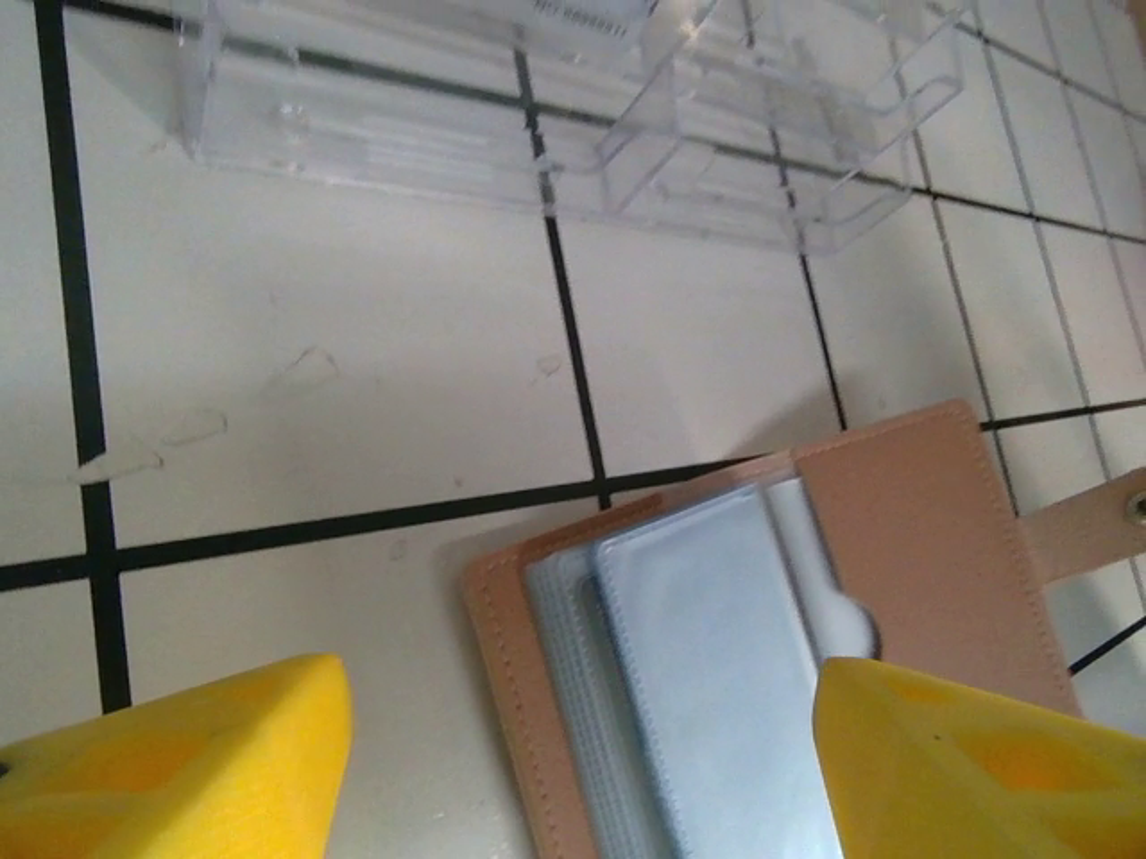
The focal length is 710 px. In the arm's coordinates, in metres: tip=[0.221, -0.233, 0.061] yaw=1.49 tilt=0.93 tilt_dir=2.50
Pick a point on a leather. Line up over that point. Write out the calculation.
Leather: pixel (908, 496)
Spot straight below the gripper: (422, 675)
Offset right in the image ~ 0.125 m
Offset up in the image ~ 0.044 m
Image right, in the arm's axes = (cos(yaw), sin(yaw)) = (cos(1.49), sin(1.49)) = (0.081, 0.997)
Image up, in the arm's axes = (-sin(yaw), cos(yaw)) = (-0.997, 0.081)
Move = offset right * image right + offset up * image up = 0.125 * (0.081, 0.997) + 0.044 * (-0.997, 0.081) = (-0.034, 0.128) m
Target = tip + move = (0.221, -0.233) + (-0.034, 0.128) = (0.187, -0.105) m
Length of the move = sqrt((-0.034)**2 + 0.128**2) = 0.132 m
Lined up to begin with (within 0.02 m)? 0.132 >= 0.02, so no
